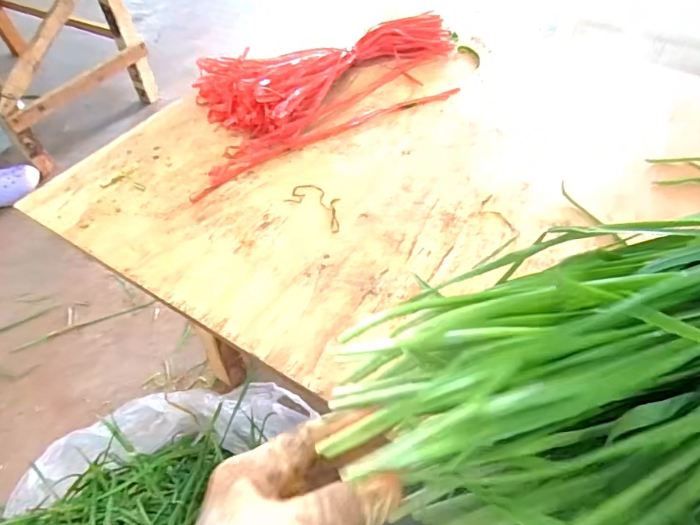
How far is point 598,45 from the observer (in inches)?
41.07

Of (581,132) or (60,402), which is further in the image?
(60,402)

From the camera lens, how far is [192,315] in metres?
0.392

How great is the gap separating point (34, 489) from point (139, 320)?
37.9 centimetres

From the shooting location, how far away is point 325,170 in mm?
500

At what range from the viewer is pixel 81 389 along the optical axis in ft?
2.951

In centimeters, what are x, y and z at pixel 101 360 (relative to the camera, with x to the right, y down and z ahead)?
(-48.7, 19.4, 93.5)

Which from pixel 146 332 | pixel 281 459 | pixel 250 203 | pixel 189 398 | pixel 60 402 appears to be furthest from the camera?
pixel 146 332

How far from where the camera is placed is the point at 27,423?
860 mm

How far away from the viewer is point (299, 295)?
0.403 m

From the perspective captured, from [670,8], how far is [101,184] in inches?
44.58

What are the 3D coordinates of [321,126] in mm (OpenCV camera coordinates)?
(-33, -159, 550)

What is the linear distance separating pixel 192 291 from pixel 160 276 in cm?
3.6

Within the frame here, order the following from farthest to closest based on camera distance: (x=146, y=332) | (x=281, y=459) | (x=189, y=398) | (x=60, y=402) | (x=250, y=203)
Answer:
(x=146, y=332) > (x=60, y=402) > (x=189, y=398) > (x=250, y=203) > (x=281, y=459)

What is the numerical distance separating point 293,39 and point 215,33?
32.6 centimetres

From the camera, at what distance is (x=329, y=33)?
175.4 centimetres

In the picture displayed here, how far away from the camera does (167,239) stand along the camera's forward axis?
447mm

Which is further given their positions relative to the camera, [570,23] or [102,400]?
[570,23]

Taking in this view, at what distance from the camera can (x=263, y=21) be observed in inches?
75.29

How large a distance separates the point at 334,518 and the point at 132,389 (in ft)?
2.782

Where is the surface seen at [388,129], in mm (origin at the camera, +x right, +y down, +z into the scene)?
(45, -154, 544)

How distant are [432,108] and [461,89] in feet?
0.190

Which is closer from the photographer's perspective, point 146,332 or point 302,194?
point 302,194
